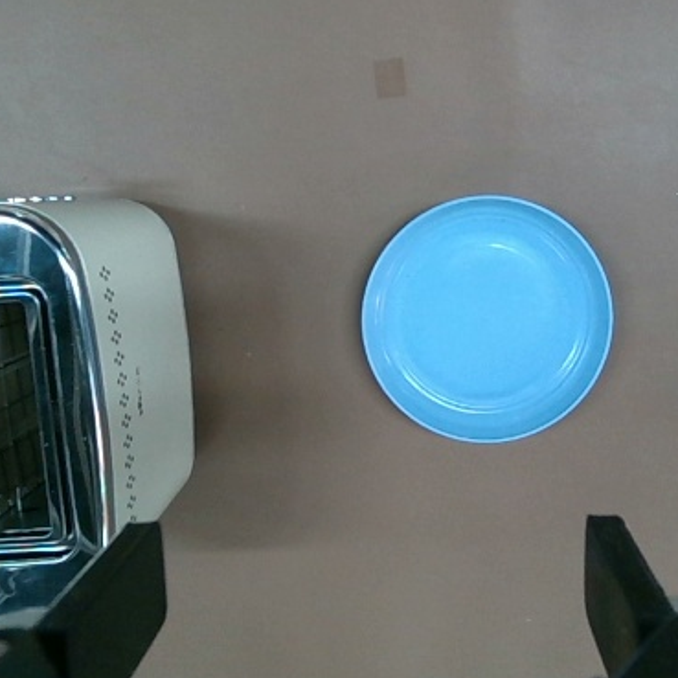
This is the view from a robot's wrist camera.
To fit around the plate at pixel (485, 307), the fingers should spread 20.0cm.
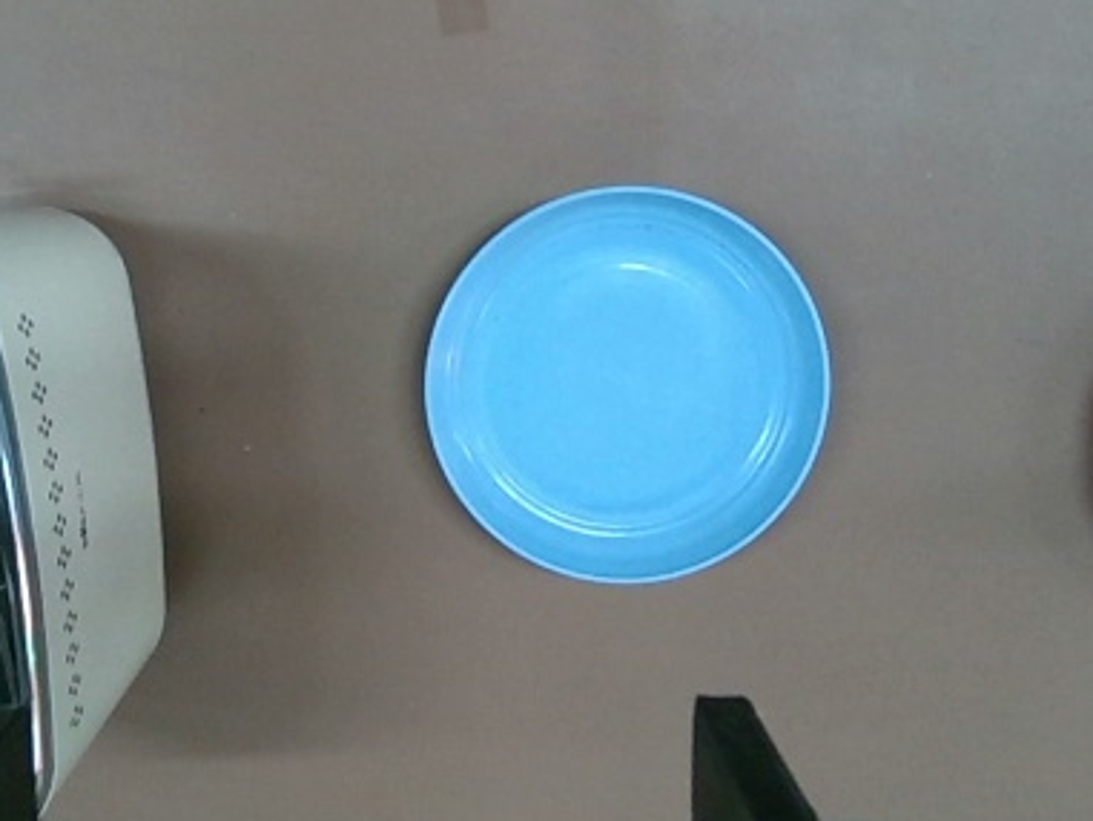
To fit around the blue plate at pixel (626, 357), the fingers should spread 19.8cm.
